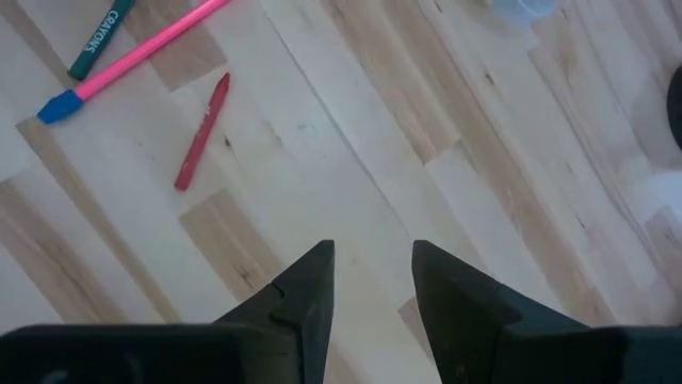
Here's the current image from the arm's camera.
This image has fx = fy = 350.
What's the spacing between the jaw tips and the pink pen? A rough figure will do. about 22 cm
